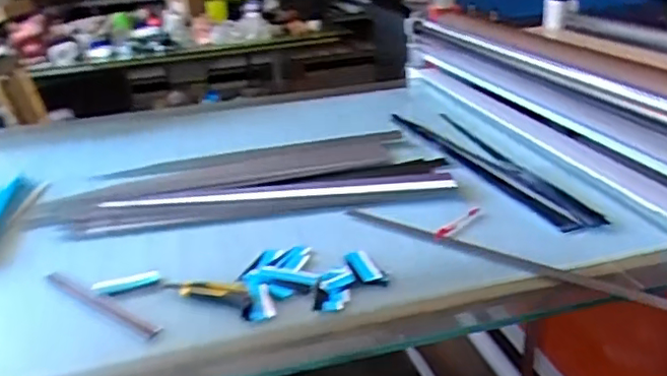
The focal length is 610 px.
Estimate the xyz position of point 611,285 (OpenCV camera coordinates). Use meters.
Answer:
(0.449, 0.156, 0.983)

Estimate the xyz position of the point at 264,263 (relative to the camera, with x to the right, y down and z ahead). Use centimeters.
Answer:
(-11.8, 12.9, 104.6)

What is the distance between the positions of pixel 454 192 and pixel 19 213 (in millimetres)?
932

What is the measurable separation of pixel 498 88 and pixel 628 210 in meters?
0.787

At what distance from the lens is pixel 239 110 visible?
2123 millimetres

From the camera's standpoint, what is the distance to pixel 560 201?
1.239 metres

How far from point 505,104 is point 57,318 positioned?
136.5cm

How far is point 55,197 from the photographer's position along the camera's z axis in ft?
4.583

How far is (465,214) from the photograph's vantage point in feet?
3.936

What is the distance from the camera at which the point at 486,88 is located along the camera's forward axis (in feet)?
6.390

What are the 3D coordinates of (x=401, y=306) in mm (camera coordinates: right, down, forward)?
(104, 181, 934)

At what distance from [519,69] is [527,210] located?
0.706 meters

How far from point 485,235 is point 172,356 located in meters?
0.602

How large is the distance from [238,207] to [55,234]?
37.3 cm

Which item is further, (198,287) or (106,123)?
(106,123)

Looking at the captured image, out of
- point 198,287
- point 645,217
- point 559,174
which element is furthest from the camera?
point 559,174

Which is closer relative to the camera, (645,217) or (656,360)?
(645,217)

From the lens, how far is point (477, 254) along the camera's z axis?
106.7 cm

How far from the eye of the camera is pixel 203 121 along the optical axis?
2126 mm

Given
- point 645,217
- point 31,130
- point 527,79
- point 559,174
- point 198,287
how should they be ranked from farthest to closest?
point 31,130 > point 527,79 > point 559,174 > point 645,217 > point 198,287

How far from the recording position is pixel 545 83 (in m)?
1.615

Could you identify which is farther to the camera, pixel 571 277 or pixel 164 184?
pixel 164 184

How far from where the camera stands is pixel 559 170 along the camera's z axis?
54.65 inches
